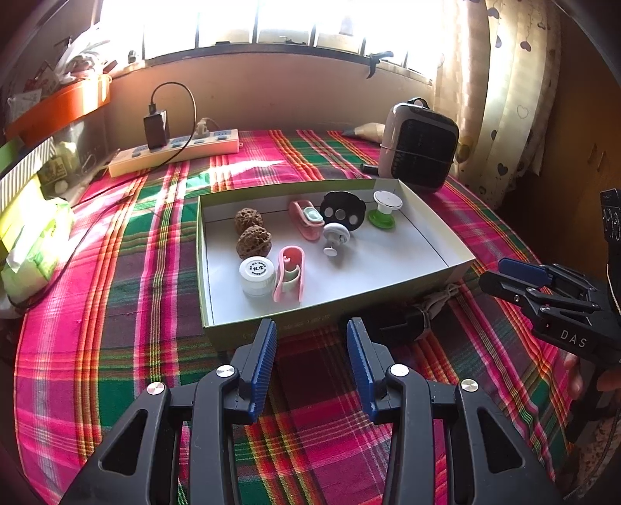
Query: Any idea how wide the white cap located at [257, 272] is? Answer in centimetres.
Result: 2.5 centimetres
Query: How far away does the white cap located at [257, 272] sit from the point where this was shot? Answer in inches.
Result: 6.8 inches
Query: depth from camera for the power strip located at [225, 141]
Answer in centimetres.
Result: 34.8 centimetres
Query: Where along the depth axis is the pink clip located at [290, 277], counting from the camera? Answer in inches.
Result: 7.2 inches
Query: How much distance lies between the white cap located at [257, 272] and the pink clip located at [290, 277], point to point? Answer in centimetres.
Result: 2.6 centimetres
